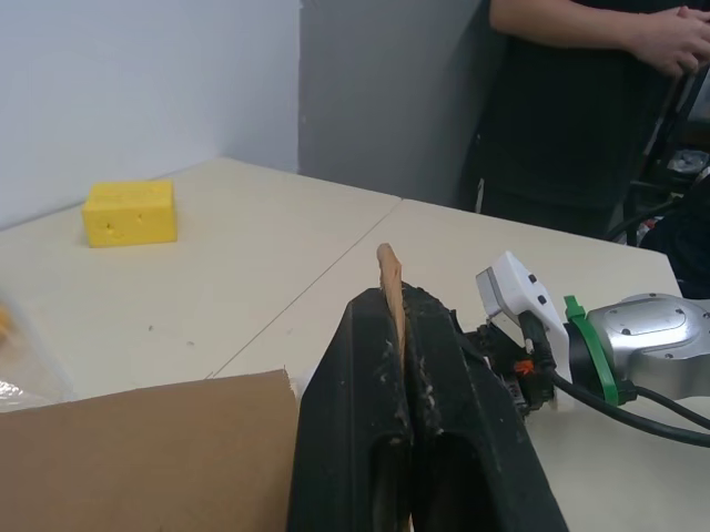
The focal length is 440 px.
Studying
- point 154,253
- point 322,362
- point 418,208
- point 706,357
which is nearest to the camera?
point 322,362

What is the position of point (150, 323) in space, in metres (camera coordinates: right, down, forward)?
(-0.182, 0.052, 0.400)

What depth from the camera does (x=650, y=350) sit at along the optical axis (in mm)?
254

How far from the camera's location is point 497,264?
270 mm

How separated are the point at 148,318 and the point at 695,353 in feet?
1.36

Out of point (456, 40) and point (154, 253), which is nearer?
point (154, 253)

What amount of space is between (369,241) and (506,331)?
1.094ft

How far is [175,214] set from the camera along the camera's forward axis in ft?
1.81

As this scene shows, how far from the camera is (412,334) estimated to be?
0.07 m

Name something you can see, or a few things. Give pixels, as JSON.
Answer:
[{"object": "person", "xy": [588, 100]}]

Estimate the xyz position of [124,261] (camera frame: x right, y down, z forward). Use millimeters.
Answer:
(-252, -5, 490)

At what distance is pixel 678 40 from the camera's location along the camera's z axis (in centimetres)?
74.2

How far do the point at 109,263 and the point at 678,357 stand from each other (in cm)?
51.5

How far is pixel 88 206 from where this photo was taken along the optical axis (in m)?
0.51

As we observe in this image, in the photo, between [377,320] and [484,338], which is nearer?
[377,320]

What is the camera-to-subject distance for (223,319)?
1.354 ft

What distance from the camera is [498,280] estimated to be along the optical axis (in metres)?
0.26

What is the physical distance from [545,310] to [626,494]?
0.12 metres
